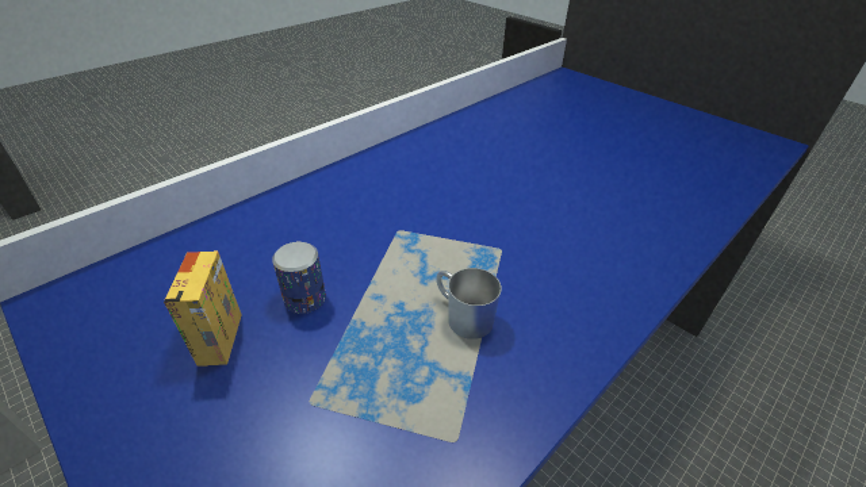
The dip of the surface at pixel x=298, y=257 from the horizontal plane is 0°.
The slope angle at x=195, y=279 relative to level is 0°.
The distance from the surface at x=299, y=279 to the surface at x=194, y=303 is 0.16 m.
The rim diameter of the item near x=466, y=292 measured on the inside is 0.08 m.
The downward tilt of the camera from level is 40°.
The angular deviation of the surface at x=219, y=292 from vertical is 0°.
